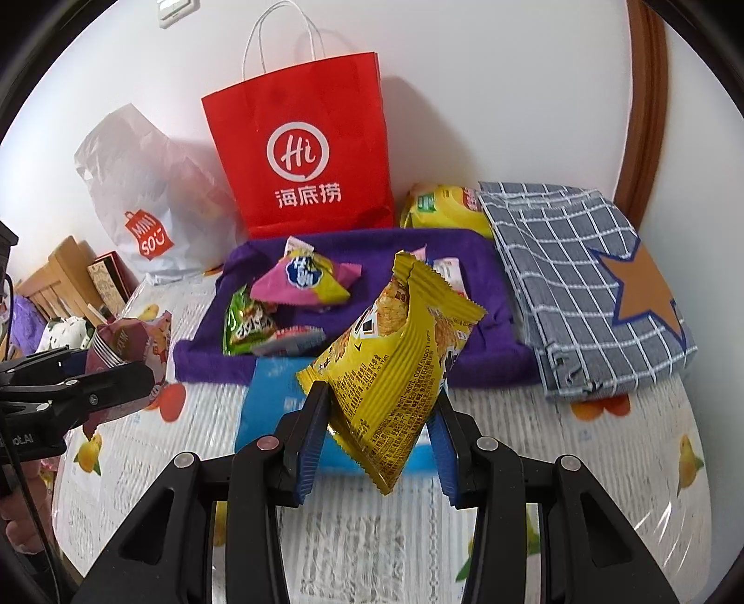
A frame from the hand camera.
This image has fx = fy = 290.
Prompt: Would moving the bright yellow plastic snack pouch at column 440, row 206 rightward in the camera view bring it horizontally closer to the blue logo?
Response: no

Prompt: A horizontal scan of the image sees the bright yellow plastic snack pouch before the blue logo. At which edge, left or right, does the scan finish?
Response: left

